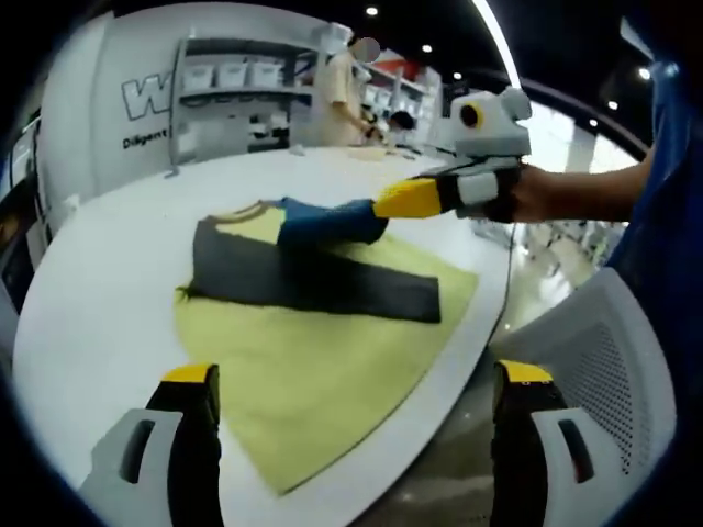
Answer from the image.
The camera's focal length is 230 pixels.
<question>How far away from the viewer does the point at (282, 99) sit?</question>
<answer>Looks like 2368 mm.</answer>
<question>What's the distance from my viewpoint to the point at (280, 152)?</question>
<answer>Looks like 1086 mm.</answer>
<question>What is the distance between the camera and the point at (341, 436)?</question>
<answer>145 mm.</answer>
